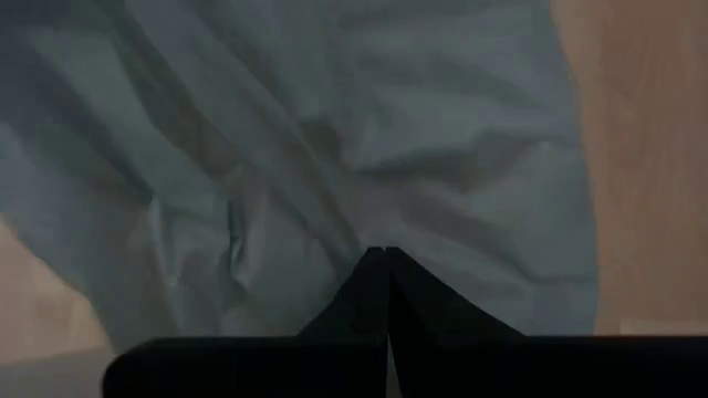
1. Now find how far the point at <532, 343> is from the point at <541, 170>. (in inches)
7.9 in.
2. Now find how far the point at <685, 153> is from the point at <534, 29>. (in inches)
4.7 in.
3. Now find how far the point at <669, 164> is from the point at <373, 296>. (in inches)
9.5 in.
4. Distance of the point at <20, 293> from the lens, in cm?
28.4 cm.
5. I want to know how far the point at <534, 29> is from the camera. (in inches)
8.7 in.
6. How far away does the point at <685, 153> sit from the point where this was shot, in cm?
21.7 cm.
